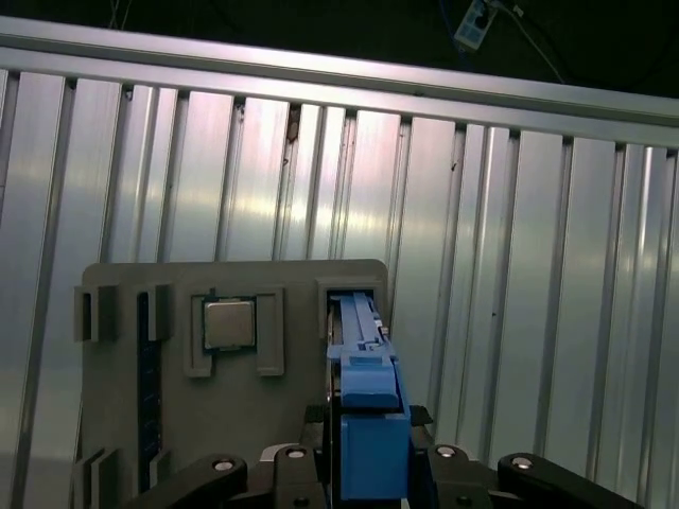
**Determine the physical width of the small square chip.**
Approximately 0.033 m.

**how far apart the stand located at column 128, row 286 and the small square chip located at column 228, row 325**
Approximately 0.074 m.

**What's the distance to the small square chip from the camera position?**
Approximately 0.277 m.

